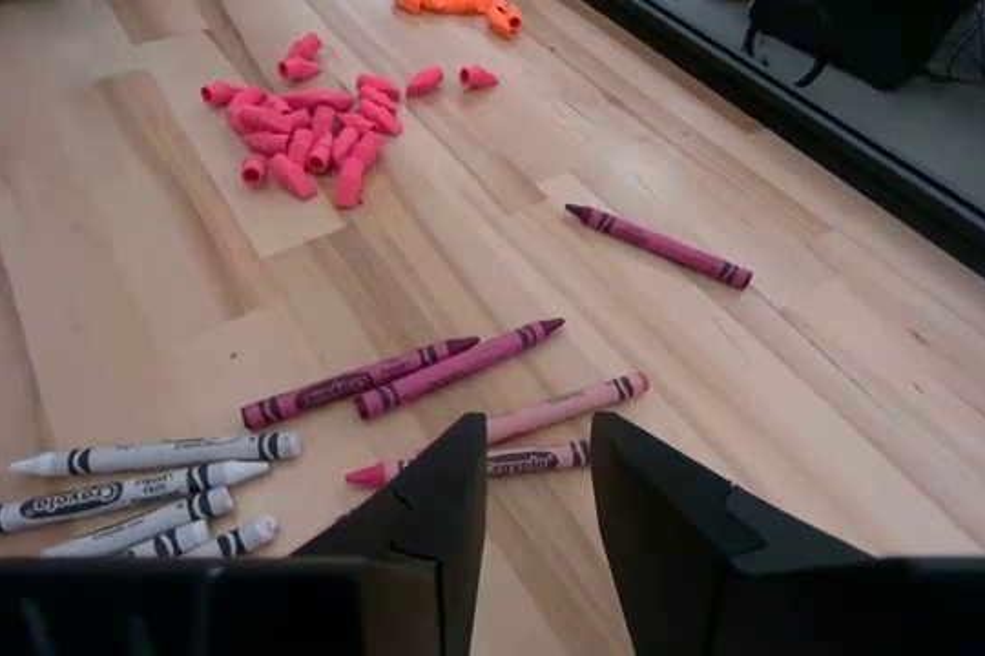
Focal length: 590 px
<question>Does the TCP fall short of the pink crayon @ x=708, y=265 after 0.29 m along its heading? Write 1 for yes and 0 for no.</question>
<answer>0</answer>
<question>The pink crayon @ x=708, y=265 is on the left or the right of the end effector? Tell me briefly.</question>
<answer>Confirmed: right.</answer>
